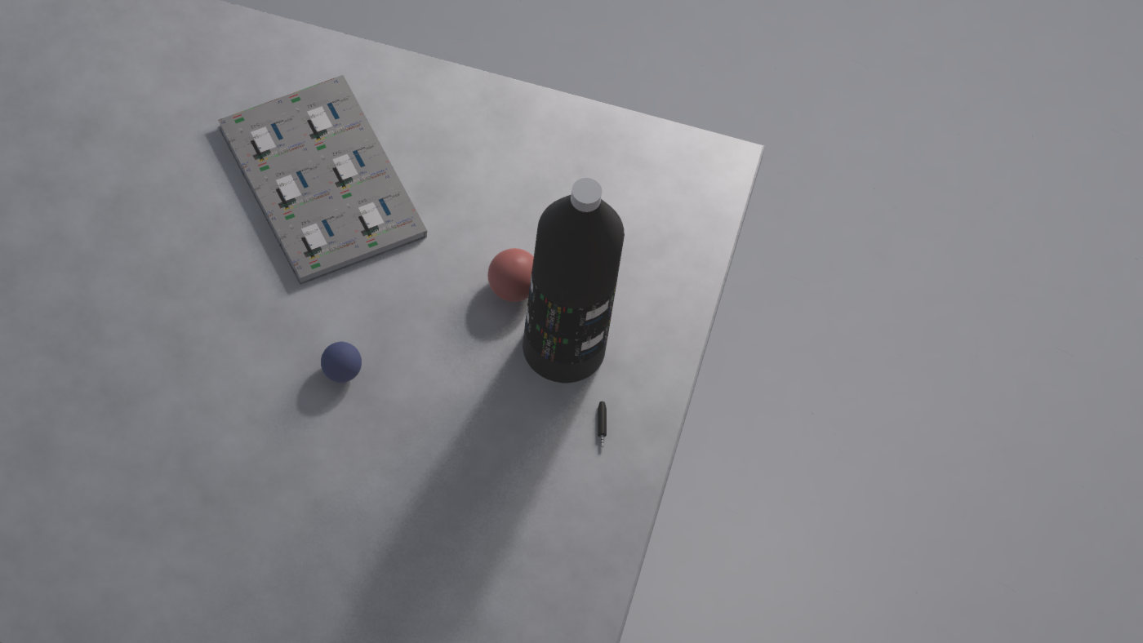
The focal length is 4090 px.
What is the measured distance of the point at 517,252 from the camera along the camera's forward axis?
4.309m

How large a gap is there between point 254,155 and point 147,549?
479 mm

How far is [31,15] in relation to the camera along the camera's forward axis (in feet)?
14.690

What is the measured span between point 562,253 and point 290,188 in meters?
0.413

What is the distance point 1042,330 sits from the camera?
17.119ft

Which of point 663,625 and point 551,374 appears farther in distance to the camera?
point 663,625

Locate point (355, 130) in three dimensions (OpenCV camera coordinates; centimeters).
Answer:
(-23.3, -20.7, 441.7)

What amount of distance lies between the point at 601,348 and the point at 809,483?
0.870 m

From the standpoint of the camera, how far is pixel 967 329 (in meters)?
5.210

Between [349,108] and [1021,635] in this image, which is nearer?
[349,108]

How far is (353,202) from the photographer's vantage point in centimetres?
437.0

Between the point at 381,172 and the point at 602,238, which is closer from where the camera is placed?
the point at 602,238

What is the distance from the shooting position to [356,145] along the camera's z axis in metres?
4.407

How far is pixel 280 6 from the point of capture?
5381 mm

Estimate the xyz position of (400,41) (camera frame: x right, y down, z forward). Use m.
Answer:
(-0.224, -0.368, 5.367)

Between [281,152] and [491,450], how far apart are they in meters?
0.417

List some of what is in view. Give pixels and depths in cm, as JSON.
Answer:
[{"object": "book", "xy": [322, 179], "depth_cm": 438.2}, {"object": "bottle", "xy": [572, 285], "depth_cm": 412.3}]

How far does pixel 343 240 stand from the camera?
14.258ft
